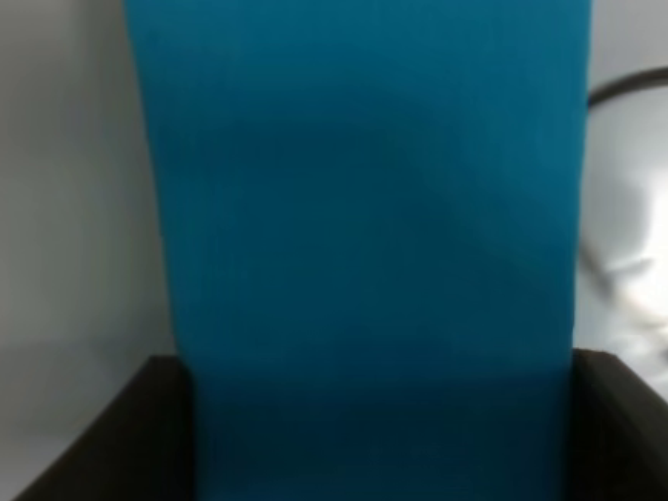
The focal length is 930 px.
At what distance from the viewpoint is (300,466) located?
0.372 ft

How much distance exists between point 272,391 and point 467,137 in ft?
0.12

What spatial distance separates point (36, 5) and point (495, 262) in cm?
6.6

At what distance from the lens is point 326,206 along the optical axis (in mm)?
104

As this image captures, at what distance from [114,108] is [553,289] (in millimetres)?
62

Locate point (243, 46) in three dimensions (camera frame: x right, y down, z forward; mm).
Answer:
(-10, -22, 98)

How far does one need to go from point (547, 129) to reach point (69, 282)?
0.07m

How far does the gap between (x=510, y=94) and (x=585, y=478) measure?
0.04 metres

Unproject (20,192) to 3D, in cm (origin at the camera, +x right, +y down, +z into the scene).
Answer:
(-4.1, -0.8, 12.5)

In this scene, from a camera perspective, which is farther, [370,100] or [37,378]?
[37,378]

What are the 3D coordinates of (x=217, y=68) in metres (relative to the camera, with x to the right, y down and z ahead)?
(-0.012, -0.019, 0.099)

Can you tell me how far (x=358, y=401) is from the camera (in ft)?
0.36

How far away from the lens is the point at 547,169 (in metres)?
0.10

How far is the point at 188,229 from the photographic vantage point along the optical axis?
0.344 feet

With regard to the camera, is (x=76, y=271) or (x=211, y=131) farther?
(x=76, y=271)

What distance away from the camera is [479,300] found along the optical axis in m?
0.11

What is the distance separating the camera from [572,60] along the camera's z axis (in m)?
0.10

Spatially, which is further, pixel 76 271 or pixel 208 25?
pixel 76 271

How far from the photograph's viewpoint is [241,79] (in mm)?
100

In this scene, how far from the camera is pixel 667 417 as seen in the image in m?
0.10

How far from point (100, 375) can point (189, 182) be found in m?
0.04
